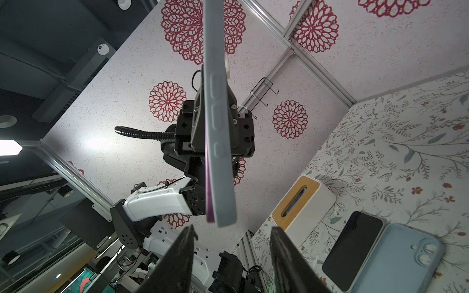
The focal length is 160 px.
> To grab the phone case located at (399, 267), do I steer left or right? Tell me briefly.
Right, no doubt.
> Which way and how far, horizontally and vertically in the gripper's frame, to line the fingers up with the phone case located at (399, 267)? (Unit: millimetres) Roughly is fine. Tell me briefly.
It's 267mm right and 197mm down in the gripper's frame.
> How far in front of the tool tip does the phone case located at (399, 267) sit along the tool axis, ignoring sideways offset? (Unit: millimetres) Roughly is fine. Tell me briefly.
91mm along the approach axis.
